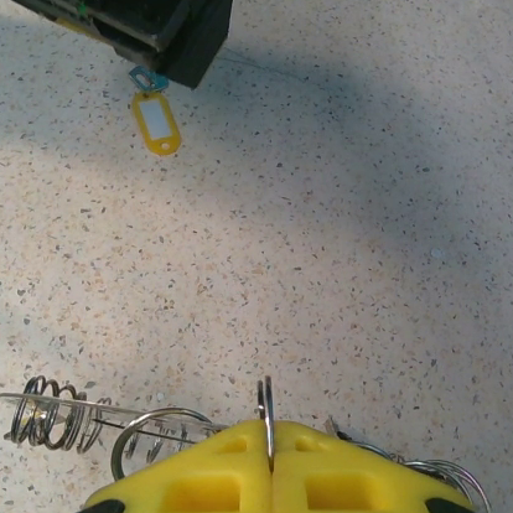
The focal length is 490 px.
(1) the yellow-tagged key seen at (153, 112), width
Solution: roughly 2.3 cm
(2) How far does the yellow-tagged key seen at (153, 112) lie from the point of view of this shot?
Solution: roughly 31.5 cm
